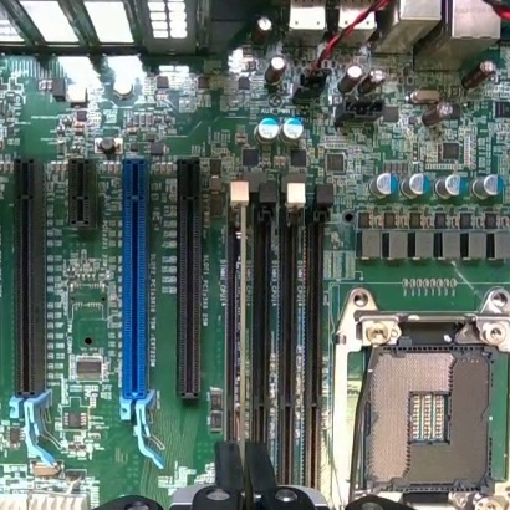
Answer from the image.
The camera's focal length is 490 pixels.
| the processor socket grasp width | 4.9 centimeters. |
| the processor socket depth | 19.4 centimeters. |
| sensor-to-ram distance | 19.3 centimeters. |
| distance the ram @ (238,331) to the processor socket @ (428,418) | 8.4 centimeters. |
